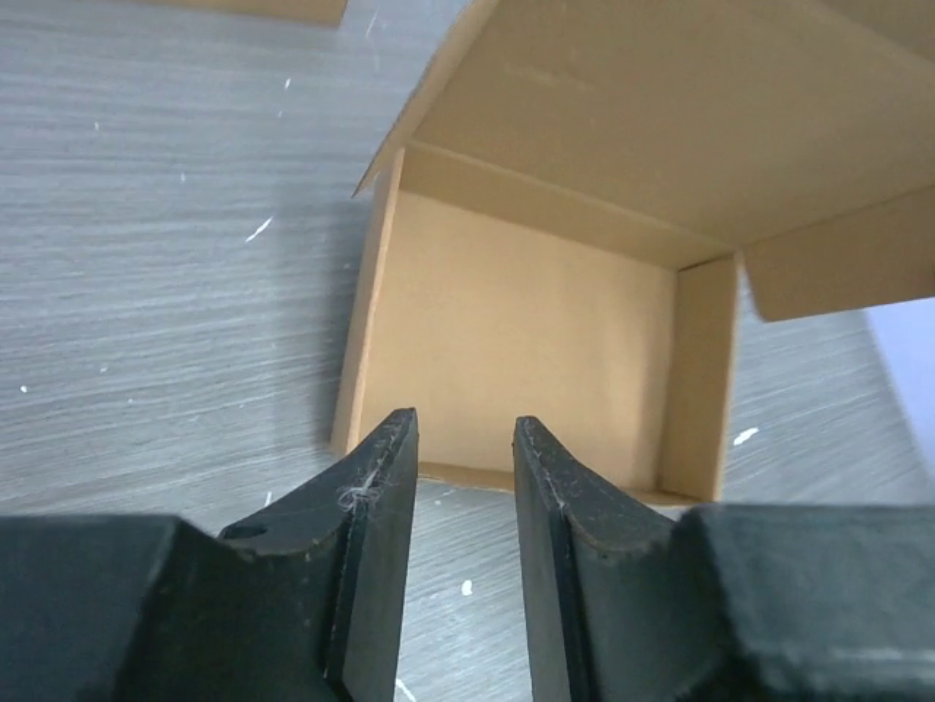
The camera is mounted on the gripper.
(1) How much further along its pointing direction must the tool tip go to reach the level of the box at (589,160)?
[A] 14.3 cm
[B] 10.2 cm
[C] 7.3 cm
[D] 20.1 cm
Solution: [D] 20.1 cm
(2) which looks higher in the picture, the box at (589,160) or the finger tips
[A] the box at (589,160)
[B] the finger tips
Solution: [A] the box at (589,160)
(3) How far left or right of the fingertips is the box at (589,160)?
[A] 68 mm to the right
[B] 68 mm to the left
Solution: [A] 68 mm to the right
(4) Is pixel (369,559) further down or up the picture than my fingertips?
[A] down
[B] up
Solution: [A] down
